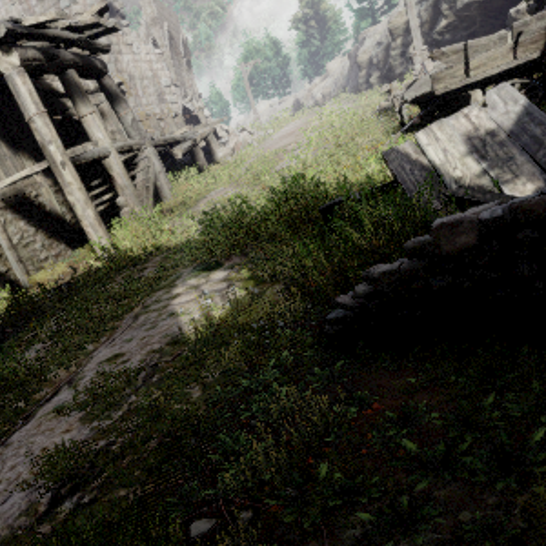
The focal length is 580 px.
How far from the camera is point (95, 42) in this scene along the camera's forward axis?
15516mm

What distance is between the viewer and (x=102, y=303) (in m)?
8.26

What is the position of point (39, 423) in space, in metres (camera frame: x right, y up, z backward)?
(-2.16, -1.38, -5.00)

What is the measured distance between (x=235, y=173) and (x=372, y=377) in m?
12.1

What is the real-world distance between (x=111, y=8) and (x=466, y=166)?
31140 mm

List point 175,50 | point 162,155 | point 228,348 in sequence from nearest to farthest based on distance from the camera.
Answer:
point 228,348
point 162,155
point 175,50

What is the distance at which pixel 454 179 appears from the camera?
653cm

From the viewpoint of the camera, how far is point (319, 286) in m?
5.69

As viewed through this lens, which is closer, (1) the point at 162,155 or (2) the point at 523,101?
(2) the point at 523,101

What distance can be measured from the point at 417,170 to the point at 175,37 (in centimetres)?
3688

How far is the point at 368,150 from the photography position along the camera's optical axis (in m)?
12.7

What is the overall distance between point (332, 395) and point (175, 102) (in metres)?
31.1

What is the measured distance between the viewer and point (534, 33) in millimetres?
11783

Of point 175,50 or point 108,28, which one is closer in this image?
point 108,28

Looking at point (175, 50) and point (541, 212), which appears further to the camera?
point (175, 50)

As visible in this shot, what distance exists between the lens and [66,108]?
58.4 ft

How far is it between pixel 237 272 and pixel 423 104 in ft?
23.4

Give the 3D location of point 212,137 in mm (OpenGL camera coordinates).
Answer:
(-2452, 5003, -23092)

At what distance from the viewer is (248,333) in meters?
5.56

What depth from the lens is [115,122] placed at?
20.7m

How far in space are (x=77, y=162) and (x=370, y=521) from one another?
441 inches

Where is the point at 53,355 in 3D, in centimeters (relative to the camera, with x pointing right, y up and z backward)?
(-260, -98, -655)

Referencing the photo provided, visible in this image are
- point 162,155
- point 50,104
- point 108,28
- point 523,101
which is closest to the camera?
point 523,101
